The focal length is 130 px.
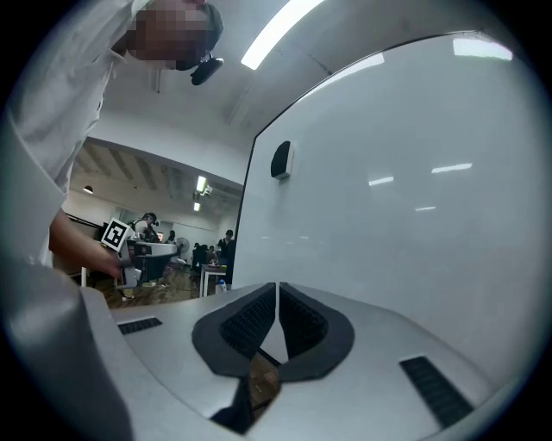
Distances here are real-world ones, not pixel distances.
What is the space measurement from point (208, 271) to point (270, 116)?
2938mm

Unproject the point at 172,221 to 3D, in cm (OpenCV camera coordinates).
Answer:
(-422.2, 12.5, 444.3)

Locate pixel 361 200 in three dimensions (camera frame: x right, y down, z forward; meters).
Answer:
(0.123, -0.027, 0.169)

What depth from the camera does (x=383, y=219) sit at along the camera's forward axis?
138 millimetres

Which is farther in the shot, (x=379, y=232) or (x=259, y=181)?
(x=259, y=181)

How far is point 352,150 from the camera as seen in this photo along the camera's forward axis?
194 millimetres

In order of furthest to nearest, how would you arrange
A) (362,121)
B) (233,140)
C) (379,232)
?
(233,140)
(362,121)
(379,232)

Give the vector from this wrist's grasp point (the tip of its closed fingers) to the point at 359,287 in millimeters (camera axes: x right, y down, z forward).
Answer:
(114, 37, 36)

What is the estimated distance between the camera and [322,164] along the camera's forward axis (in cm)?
24.9

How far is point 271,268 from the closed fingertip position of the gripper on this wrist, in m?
0.21

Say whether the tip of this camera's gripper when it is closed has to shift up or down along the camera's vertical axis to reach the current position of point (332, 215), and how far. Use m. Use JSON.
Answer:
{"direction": "up", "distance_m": 0.058}

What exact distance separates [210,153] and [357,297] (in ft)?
7.78

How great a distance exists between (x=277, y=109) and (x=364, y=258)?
2.53 metres

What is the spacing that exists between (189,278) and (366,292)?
197.42 inches

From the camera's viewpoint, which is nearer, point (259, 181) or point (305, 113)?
point (305, 113)

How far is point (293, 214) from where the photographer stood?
29.0 cm

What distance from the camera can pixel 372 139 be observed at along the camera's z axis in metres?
0.16

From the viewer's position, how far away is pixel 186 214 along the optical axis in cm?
475.5

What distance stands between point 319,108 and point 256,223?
0.40 metres

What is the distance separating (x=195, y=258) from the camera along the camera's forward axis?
4082 mm

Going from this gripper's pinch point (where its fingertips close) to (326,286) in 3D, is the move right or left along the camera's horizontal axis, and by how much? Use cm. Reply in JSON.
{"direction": "right", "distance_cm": 8.4}

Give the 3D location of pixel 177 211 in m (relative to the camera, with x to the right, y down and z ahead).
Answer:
(-4.111, -0.299, 4.580)

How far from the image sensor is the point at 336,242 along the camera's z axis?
18.9cm

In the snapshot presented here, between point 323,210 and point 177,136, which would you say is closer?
point 323,210

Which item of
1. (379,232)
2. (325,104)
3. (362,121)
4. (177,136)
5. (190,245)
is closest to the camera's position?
(379,232)

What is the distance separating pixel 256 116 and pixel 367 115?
2.52 meters

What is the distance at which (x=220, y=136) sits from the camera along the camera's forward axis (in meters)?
1.97
